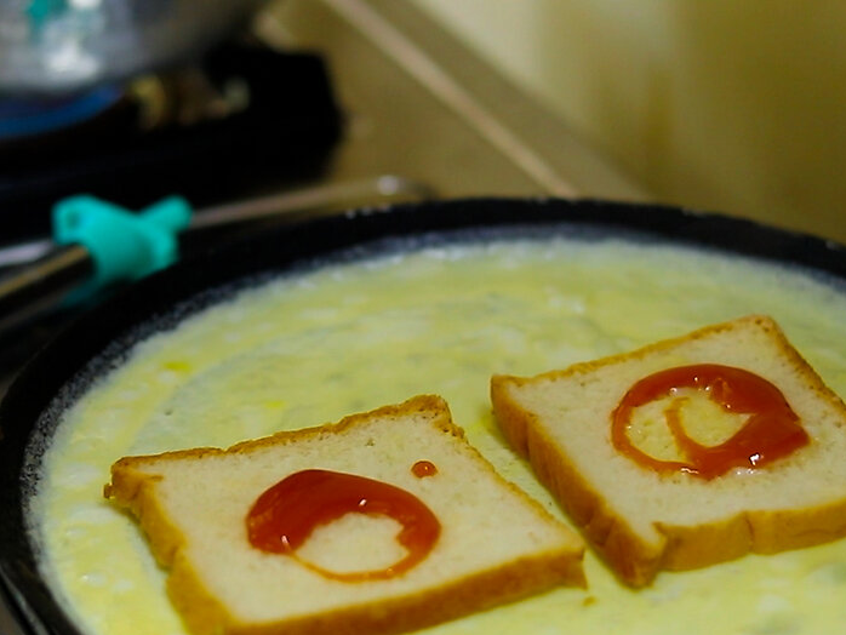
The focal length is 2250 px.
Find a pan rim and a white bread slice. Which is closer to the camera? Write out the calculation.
Pan rim: pixel (475, 221), depth ≈ 66.3 cm
White bread slice: pixel (306, 591), depth ≈ 50.9 cm
Comparison: 50.9 < 66.3
Closer to the camera: white bread slice
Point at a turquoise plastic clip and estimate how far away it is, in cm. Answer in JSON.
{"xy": [120, 236], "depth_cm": 70.1}
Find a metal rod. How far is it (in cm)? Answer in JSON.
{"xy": [199, 222], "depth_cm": 76.8}
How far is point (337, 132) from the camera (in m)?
0.834
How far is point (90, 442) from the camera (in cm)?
57.5
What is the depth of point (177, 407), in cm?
59.5
